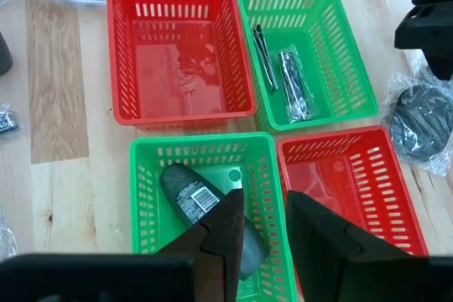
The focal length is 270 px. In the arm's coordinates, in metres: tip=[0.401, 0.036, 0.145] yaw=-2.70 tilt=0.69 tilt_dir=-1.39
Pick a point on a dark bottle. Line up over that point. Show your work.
Dark bottle: pixel (190, 197)
Going straight down, the gripper lands at: (216, 220)
Gap right in the picture ≈ -0.027 m
Gap up in the picture ≈ 0.016 m
Picture right, in the arm's axes = (cos(yaw), sin(yaw)) = (cos(-2.70), sin(-2.70)) = (-0.904, -0.427)
Picture up, in the arm's axes = (-sin(yaw), cos(yaw)) = (0.427, -0.904)
Move = gap right * picture right + gap up * picture up = -0.027 * (-0.904, -0.427) + 0.016 * (0.427, -0.904) = (0.031, -0.003) m
Goal = tip + move = (0.401, 0.036) + (0.031, -0.003) = (0.432, 0.033) m
Length of the move = sqrt(0.031^2 + (-0.003)^2) = 0.031 m
Already lined up (within 0.02 m)? 0.031 >= 0.02, so no
